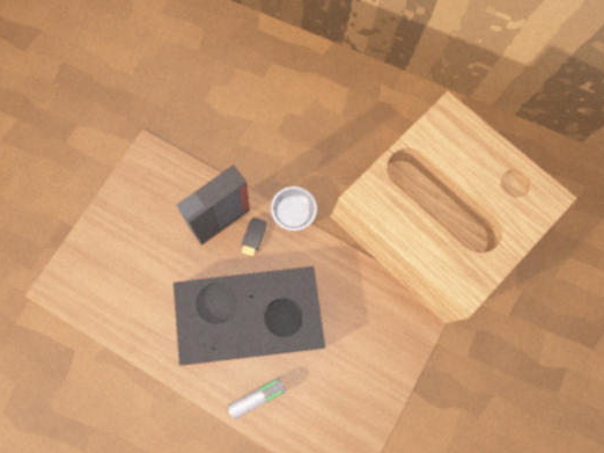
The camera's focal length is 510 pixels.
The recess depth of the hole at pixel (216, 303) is 0.006 meters.
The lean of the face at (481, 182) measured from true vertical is 90 deg.
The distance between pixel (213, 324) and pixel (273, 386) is 0.095 meters.
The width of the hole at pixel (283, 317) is 0.043 meters.
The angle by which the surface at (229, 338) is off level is 0 deg.
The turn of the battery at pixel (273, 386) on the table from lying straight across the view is 28 deg.
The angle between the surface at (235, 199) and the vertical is 0 deg.
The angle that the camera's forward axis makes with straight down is 16 deg.
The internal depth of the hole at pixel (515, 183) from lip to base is 0.007 meters.
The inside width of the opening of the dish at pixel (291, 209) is 0.049 meters.
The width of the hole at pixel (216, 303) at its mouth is 0.046 meters.
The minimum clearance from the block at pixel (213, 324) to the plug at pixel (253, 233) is 0.025 meters.
